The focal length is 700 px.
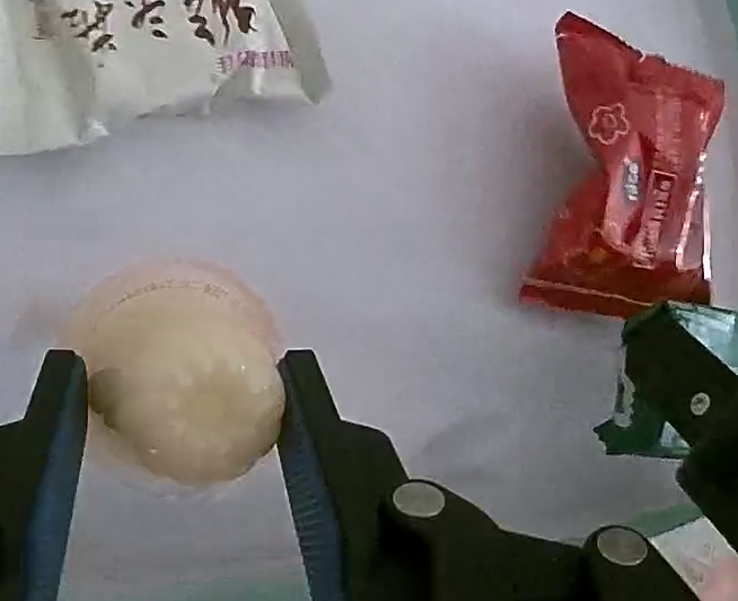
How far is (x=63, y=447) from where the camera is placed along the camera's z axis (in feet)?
0.294

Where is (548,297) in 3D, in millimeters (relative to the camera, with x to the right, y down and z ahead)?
(53, 0, 200)

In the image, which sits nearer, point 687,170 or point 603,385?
point 687,170

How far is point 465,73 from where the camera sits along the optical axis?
206mm

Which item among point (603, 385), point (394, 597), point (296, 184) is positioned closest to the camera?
point (394, 597)

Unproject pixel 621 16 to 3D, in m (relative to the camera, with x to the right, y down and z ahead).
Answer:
(0.101, -0.100, 0.236)

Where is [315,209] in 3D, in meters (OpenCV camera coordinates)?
(-0.014, -0.024, 0.184)

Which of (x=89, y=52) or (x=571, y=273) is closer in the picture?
(x=89, y=52)

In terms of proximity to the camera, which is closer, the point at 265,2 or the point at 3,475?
the point at 3,475

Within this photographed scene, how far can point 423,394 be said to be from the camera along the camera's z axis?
0.192 m

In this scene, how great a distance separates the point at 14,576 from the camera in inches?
2.62

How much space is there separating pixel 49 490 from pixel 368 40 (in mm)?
158

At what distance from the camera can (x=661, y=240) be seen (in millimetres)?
184

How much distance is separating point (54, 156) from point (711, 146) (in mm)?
236

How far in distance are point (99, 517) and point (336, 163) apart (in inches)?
4.43

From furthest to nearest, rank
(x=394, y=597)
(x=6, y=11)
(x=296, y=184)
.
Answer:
(x=296, y=184), (x=6, y=11), (x=394, y=597)

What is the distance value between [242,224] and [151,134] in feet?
0.109

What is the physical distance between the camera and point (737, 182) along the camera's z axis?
0.251 meters

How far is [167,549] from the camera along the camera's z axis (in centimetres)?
16.5

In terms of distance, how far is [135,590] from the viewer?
0.530 feet

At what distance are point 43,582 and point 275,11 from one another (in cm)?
14.6

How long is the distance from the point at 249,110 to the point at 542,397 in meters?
0.121

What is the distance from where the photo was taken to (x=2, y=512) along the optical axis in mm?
73
